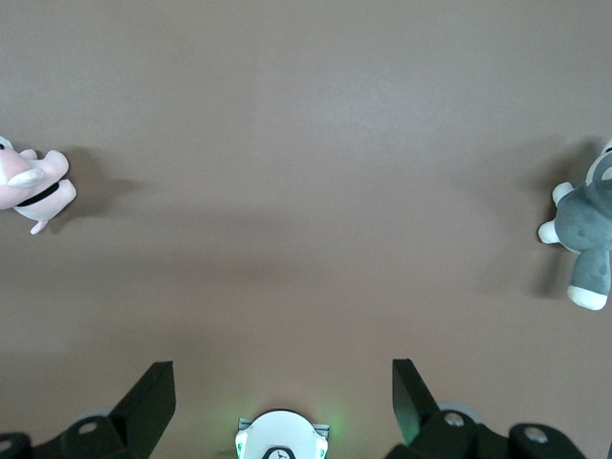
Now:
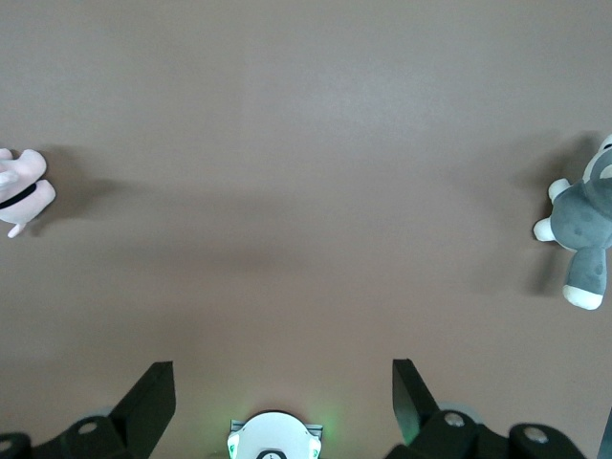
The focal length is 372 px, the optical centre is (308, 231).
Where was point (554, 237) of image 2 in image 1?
[558, 239]
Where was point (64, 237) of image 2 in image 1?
[82, 235]
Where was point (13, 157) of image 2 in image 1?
[38, 157]
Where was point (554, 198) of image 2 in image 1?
[557, 201]
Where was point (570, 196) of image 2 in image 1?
[573, 199]
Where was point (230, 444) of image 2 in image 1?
[238, 442]
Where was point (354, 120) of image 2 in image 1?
[362, 125]
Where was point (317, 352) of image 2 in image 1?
[325, 351]
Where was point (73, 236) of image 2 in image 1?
[91, 234]
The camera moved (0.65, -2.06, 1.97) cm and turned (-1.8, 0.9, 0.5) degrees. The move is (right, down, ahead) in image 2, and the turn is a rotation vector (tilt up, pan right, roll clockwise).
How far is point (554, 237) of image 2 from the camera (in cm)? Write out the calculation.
In image 1: (558, 239)
Lens distortion: small
With the camera's turn undone = (558, 239) rotated by (1.8, -0.9, -0.5) degrees = (550, 225)
Shift in y = 225 - 237 = -12 px
Pixels from centre = 225 - 231 = -6 px
Depth = (focal length · move down - pixels from centre · move ahead) / shift = (372 · (-2.06) - (-6) · 1.97) / (-12) = (-766.32 - (-11.82)) / (-12) = -754.5 / (-12) = 62.9 cm
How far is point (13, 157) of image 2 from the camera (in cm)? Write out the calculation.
In image 1: (38, 157)
Lens distortion: small
With the camera's turn undone = (38, 157) rotated by (1.8, -0.9, -0.5) degrees = (26, 146)
Shift in x = 26 - 13 = 13 px
Pixels from centre = 26 - 308 = -282 px
Depth = (focal length · move right - pixels from centre · move ahead) / shift = (372 · 0.65 - (-282) · 1.97) / 13 = (241.8 - (-555.54)) / 13 = 797.34 / 13 = 61.3 cm
